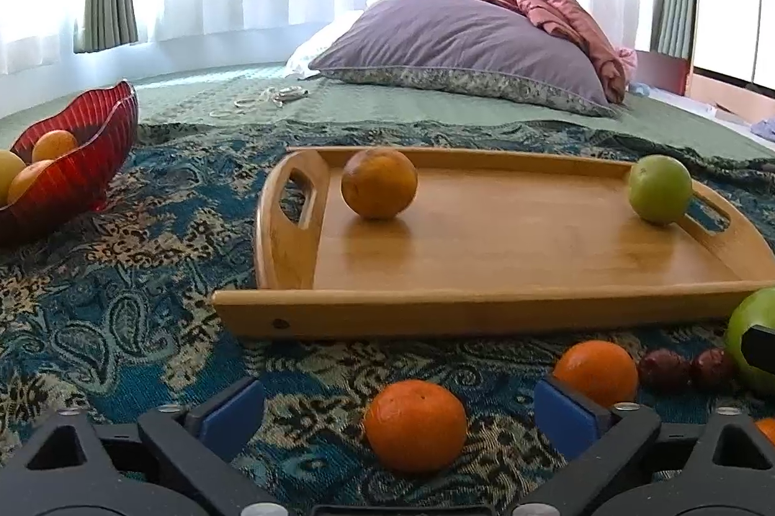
**Question:** Which statement about distance from the camera is false: the green apple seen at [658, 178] is nearer or the larger orange seen at [413, 422] is nearer?
**Answer:** the green apple is nearer

**Question:** Scanning the photo from the right edge inward, does the larger orange seen at [413, 422] show up later than the green apple?
**Answer:** yes

**Question:** Viewing this photo the right way up, on which side of the larger orange seen at [413, 422] does the green apple appear: left or right?
**Answer:** right

**Question:** With the camera turning rightward, would whatever is at the centre of the current view leave the shot later or earlier than the red ribbed bowl seen at [44, 203]?
**Answer:** later

**Question:** If you set aside whichever of the larger orange seen at [413, 422] and the green apple is farther from the camera, is the larger orange seen at [413, 422] what remains?
**Answer:** yes

